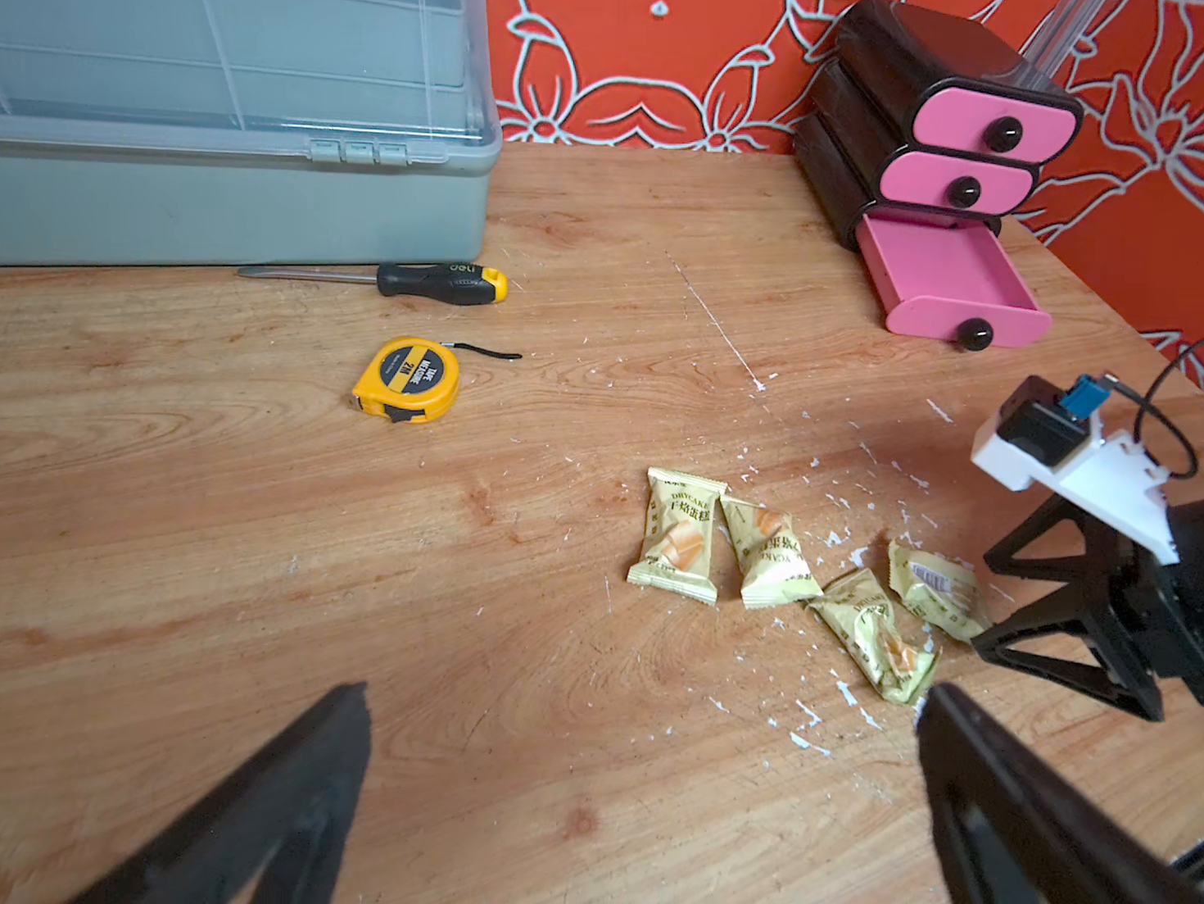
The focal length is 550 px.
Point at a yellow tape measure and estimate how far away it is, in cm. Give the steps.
Location: (407, 389)
Edges: (431, 420), (439, 344)
Apparent span = √((439 − 431)² + (420 − 344)²) = 76 px
Physical span ≈ 5.4 cm
Distance from the camera = focal length × physical span / apparent span = 550 × 5.4 / 76 = 39.1 cm
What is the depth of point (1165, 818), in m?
0.31
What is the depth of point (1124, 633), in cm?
26.2
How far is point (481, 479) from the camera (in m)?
0.36
